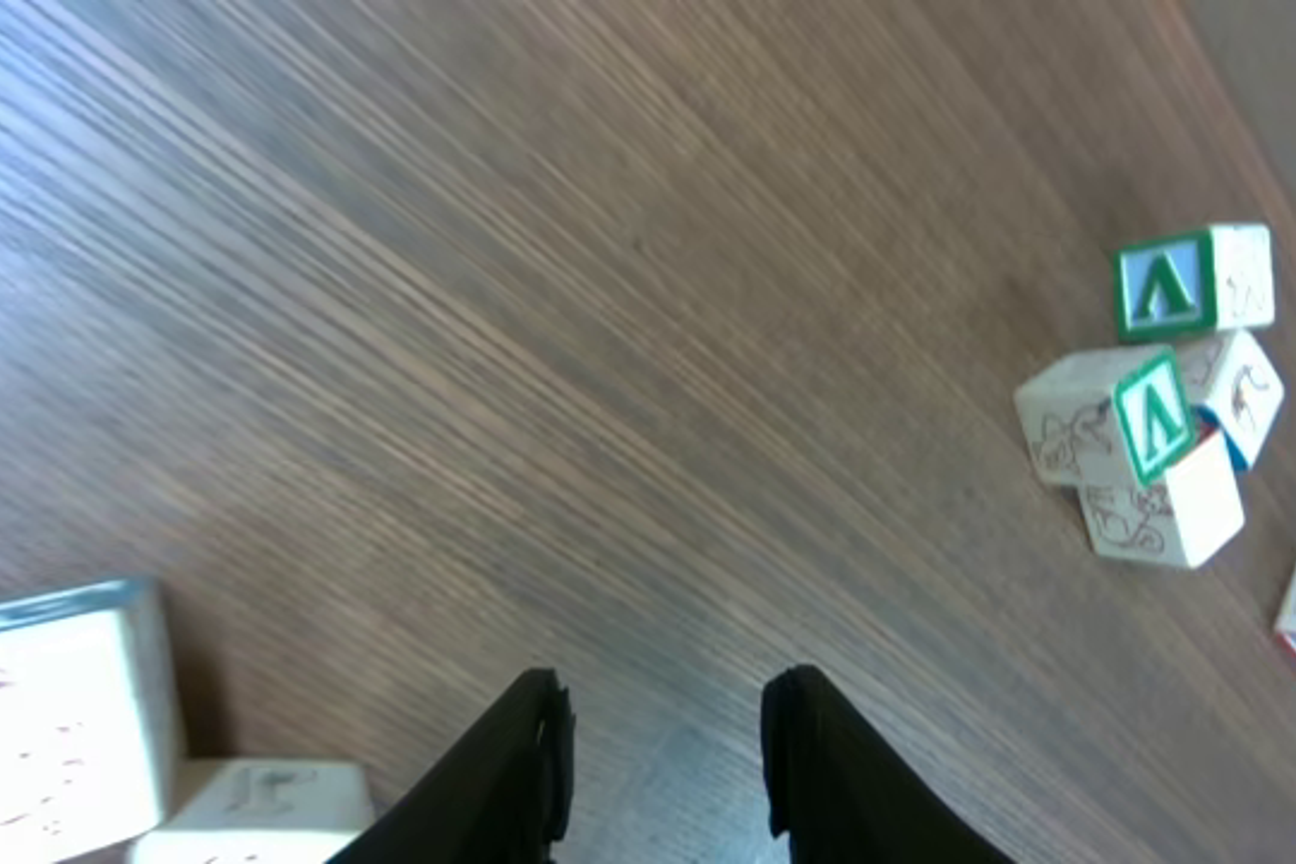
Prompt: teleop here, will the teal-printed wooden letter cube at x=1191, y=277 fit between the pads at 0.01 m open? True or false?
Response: False.

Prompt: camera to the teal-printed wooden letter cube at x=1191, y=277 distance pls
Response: 21.9 cm.

